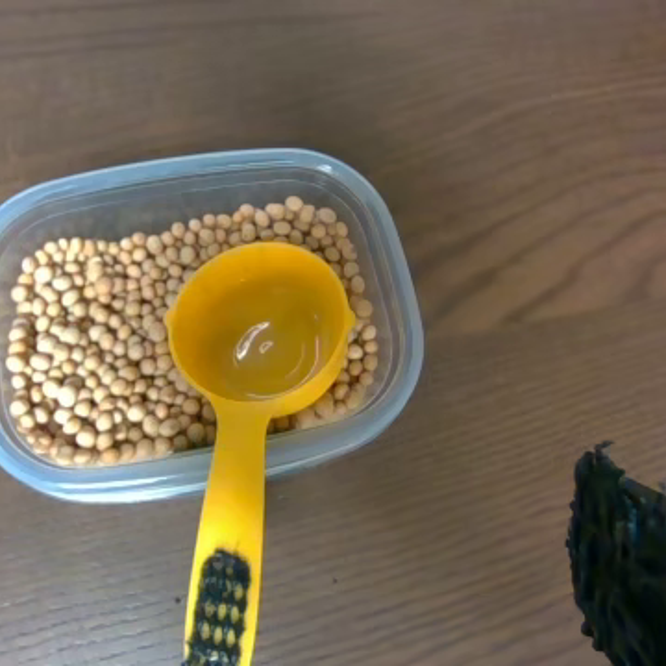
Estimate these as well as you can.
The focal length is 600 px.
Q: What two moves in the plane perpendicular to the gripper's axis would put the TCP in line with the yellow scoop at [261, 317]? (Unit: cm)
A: 0.4 right, 2.2 down
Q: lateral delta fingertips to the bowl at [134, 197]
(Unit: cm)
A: 4.6 left
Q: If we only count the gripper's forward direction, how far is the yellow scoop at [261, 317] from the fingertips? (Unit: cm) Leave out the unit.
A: 14.5
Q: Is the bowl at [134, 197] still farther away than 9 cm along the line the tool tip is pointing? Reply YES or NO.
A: YES
